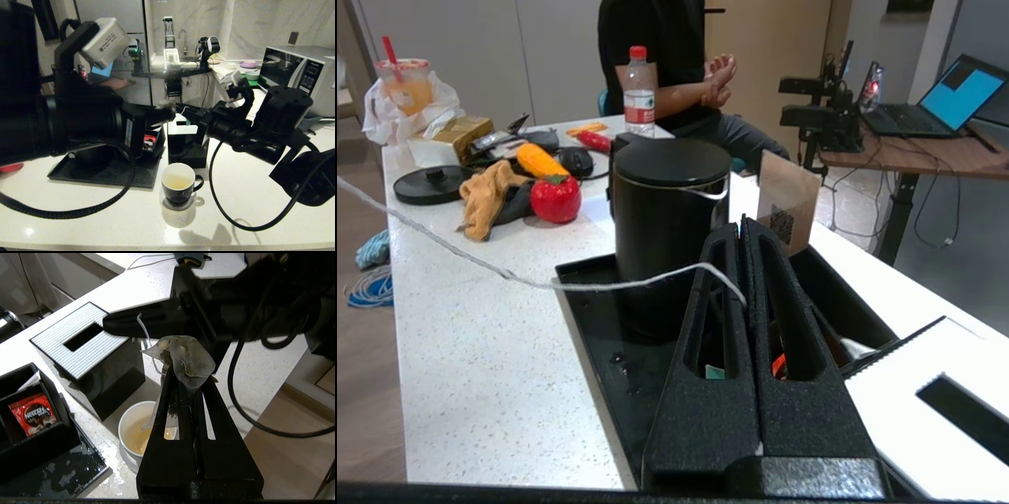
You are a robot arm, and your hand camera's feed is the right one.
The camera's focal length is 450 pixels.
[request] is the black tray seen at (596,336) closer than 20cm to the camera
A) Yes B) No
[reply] B
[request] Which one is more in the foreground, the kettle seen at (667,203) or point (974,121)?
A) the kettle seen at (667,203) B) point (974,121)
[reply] A
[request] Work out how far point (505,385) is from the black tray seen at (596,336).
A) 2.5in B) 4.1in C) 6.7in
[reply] B
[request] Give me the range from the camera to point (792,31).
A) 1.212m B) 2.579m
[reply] B
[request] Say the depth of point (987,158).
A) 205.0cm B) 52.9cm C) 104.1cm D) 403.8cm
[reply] C
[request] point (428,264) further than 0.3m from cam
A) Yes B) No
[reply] A
